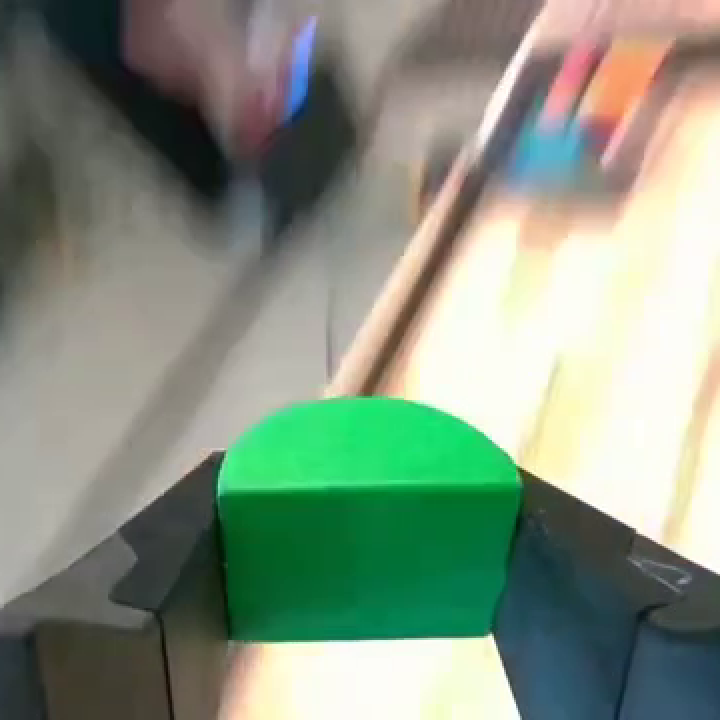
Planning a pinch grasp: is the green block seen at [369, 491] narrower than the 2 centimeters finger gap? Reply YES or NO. NO
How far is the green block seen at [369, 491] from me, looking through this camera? The camera is 8.1 centimeters from the green block seen at [369, 491].
